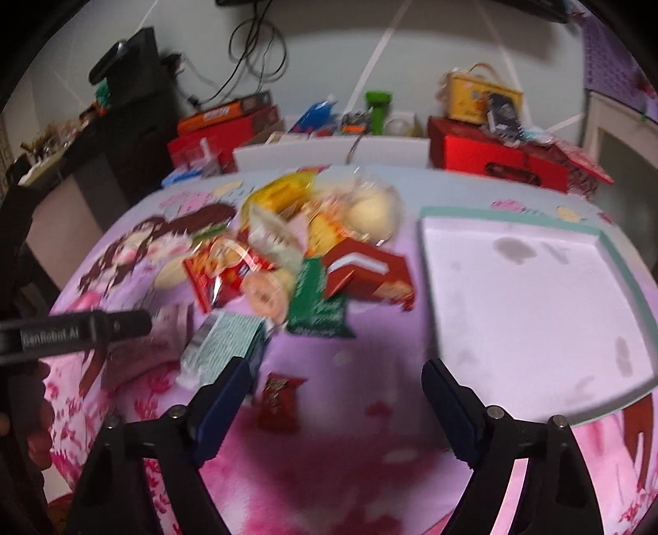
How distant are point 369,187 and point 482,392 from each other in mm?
207

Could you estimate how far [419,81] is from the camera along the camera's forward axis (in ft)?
1.631

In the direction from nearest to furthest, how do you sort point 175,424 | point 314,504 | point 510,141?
point 175,424, point 314,504, point 510,141

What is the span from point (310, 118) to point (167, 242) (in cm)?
52.7

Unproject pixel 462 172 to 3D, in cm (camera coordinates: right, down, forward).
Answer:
(25.9, -23.8, 42.4)

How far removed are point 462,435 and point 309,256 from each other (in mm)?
196

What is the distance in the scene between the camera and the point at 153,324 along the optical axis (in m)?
0.173

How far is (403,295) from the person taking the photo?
190 mm

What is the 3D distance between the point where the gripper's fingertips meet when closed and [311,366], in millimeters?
51

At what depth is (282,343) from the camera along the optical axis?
0.189m

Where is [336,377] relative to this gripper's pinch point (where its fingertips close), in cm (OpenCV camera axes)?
(0.1, 2.4, 3.8)

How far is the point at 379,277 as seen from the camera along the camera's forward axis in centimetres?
17.8

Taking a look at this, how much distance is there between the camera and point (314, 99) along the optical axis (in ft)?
1.988

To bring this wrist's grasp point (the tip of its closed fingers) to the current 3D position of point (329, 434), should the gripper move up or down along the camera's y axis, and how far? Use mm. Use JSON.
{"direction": "down", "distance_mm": 54}

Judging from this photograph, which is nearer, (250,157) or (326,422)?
(326,422)

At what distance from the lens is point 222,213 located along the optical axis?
1.103 feet

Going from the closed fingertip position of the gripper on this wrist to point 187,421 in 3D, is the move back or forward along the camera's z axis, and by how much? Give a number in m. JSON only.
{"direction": "back", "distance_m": 0.064}

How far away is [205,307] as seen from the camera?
0.203m

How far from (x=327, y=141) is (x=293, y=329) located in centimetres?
39.3

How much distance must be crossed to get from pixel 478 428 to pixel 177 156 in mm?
741

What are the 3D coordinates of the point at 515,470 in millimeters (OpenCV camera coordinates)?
(119, 117, 100)

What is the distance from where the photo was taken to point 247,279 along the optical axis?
20.0cm

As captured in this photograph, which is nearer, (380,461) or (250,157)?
(380,461)

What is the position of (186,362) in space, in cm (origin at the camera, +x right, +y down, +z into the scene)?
(-10.7, 5.3, 15.6)

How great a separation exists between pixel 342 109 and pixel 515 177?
1.710ft

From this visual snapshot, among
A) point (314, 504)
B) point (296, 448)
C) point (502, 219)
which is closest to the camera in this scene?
point (314, 504)

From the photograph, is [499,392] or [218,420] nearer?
[218,420]
